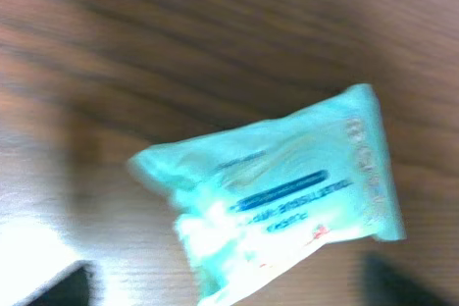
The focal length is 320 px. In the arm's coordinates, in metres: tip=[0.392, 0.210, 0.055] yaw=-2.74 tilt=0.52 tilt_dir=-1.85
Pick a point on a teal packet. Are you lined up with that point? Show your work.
Teal packet: pixel (285, 205)
Spot straight below the gripper: (176, 237)
Offset right in the image ≈ 0.047 m
Offset up in the image ≈ 0.016 m
Image right, in the arm's axes = (cos(yaw), sin(yaw)) = (cos(-2.74), sin(-2.74)) = (-0.920, -0.391)
Image up, in the arm's axes = (-sin(yaw), cos(yaw)) = (0.391, -0.920)
Move = offset right · image right + offset up · image up = 0.047 · (-0.920, -0.391) + 0.016 · (0.391, -0.920) = (-0.037, -0.033) m
Goal = tip + move = (0.392, 0.210) + (-0.037, -0.033) = (0.355, 0.177) m
Distance to move = √((-0.037)² + (-0.033)²) = 0.050 m
Lined up (within 0.02 m)? 0.050 ≥ 0.02, so no
